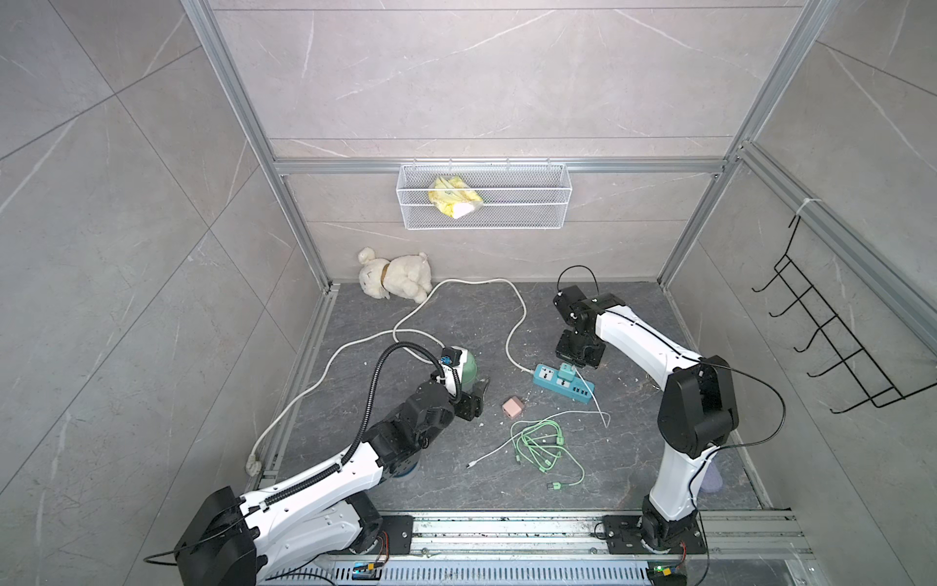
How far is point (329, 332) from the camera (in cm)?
110.3
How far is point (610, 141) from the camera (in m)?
0.91
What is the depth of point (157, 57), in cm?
62.1
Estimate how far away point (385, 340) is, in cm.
107.5
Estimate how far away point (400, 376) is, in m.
1.00
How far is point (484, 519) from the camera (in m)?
0.79
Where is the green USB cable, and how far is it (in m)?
(537, 444), 0.822 m
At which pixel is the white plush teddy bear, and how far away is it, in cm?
(404, 276), 112.3 cm
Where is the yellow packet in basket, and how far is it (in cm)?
(452, 196), 86.6 cm
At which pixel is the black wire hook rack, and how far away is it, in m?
(880, 391), 0.593 m
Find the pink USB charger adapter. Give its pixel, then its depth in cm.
(512, 407), 92.0 cm
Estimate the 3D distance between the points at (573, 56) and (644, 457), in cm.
92.7
